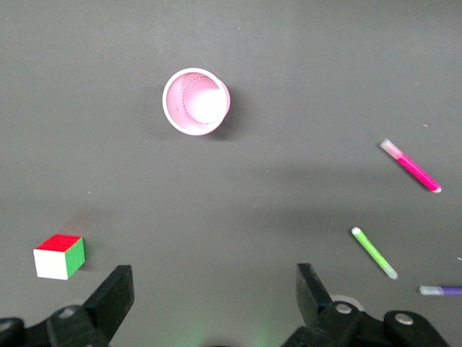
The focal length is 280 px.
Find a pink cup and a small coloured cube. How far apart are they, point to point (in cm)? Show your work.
Pink cup: pixel (195, 103), depth: about 47.7 cm
Small coloured cube: pixel (58, 256), depth: about 52.1 cm
Offset in the image plane: about 38.0 cm
Depth offset = 52.1 - 47.7 = 4.4 cm
Straight-line distance = sqrt(offset in the image plane^2 + depth offset^2) = sqrt(38.0^2 + 4.4^2) = 38.3 cm
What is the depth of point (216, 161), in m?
0.51
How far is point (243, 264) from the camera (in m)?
0.56
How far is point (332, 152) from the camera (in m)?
0.48
